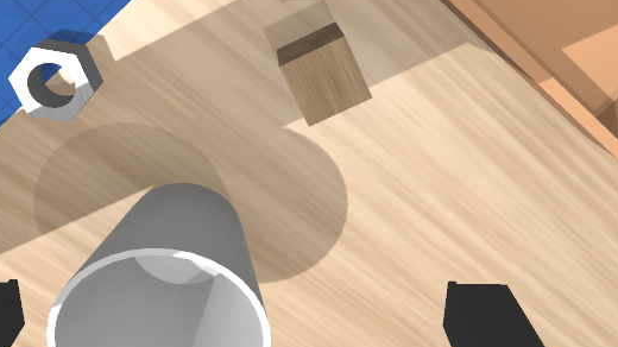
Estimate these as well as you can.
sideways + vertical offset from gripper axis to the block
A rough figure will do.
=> 3 centimeters to the right, 2 centimeters up.
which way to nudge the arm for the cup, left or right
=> Left.
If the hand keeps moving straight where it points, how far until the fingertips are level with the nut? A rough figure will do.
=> 14 centimeters.
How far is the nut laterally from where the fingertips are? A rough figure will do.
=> 10 centimeters to the left.
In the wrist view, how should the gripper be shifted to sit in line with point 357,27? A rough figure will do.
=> 5 centimeters to the right, 3 centimeters up.
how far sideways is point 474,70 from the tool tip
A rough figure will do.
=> 11 centimeters to the right.
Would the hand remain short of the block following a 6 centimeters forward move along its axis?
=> Yes.
